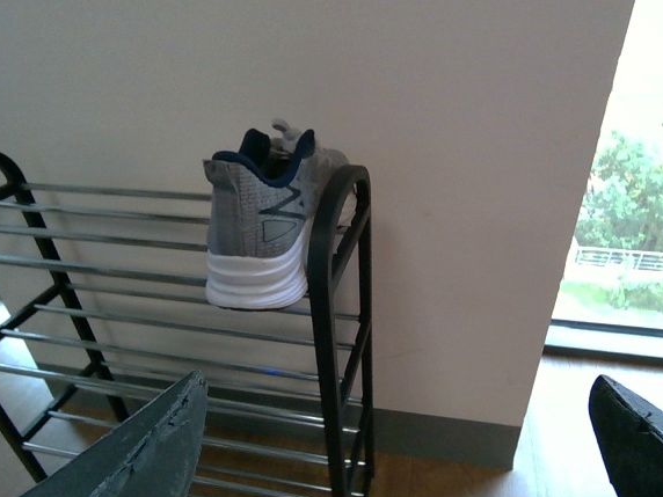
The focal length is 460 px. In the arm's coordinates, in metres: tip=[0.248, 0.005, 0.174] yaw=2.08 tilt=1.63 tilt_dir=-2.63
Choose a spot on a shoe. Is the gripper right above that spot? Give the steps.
Shoe: at (262, 239)
Where the gripper would land: below the image
Error right in the image ≈ -0.081 m
Error up in the image ≈ 0.228 m
Image right, in the arm's axes = (cos(yaw), sin(yaw)) = (cos(2.08), sin(2.08)) = (-0.487, 0.873)
Image up, in the arm's axes = (-sin(yaw), cos(yaw)) = (-0.873, -0.487)
Move = error right × image right + error up × image up = -0.081 × (-0.487, 0.873) + 0.228 × (-0.873, -0.487) = (-0.160, -0.182) m
Target = tip + move = (0.248, 0.005) + (-0.160, -0.182) = (0.088, -0.177) m
Distance to move = √((-0.160)² + (-0.182)²) = 0.242 m
Lined up (within 0.02 m)? 0.242 ≥ 0.02, so no
